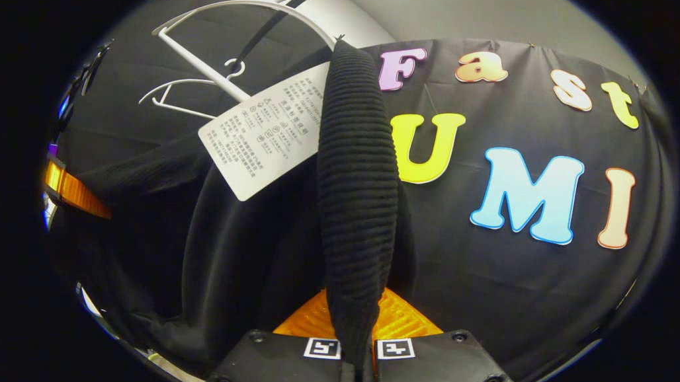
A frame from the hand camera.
<question>If I'm looking through this camera, how far away is the spot at column 391, row 104, in cm?</question>
<answer>83.4 centimetres</answer>
<question>In terms of depth, which comes first from the camera: the spot at column 469, row 322 or the spot at column 432, row 59?</question>
<answer>The spot at column 469, row 322</answer>
<question>How much distance separates the camera from the spot at column 517, row 232, in cm?</question>
<answer>42.6 centimetres</answer>
<question>Distance of the spot at column 486, row 276 from the lens, in cm?</question>
<answer>45.0 centimetres</answer>
<question>How far from the spot at column 510, row 112 is the spot at column 486, row 276, in cm?</question>
<answer>61.6 centimetres</answer>
<question>Say the depth of the spot at column 510, row 112. (in cm)</question>
<answer>49.3 centimetres</answer>
<question>What distance is the spot at column 527, row 179 from the camera at, in cm?</question>
<answer>43.5 centimetres</answer>
